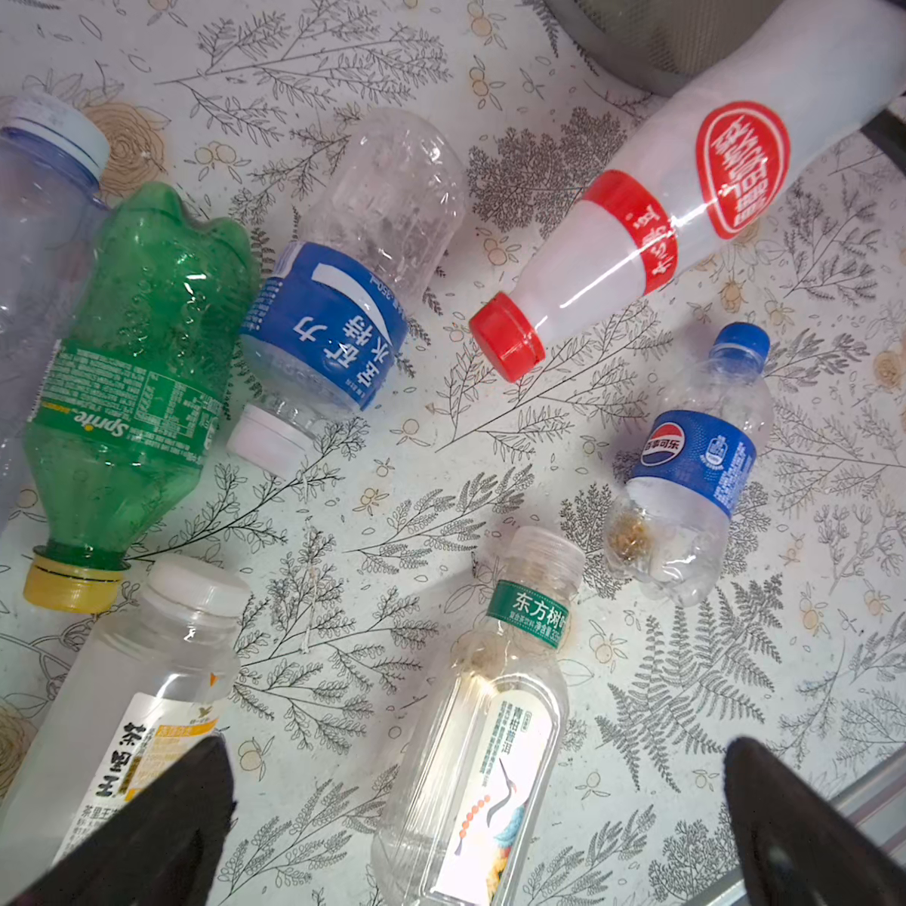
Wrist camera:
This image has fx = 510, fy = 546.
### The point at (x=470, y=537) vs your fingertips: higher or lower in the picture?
The point at (x=470, y=537) is higher in the picture.

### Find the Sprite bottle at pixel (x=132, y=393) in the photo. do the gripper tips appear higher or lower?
The gripper tips are lower in the photo.

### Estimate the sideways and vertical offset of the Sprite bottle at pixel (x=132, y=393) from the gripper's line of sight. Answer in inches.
The end effector points straight at the Sprite bottle at pixel (x=132, y=393) after shifting 5 in to the left and 1 in up.

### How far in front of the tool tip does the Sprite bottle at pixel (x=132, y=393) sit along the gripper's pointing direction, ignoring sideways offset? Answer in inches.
The fingertips would draw level with the Sprite bottle at pixel (x=132, y=393) after a forward move of 5 in.

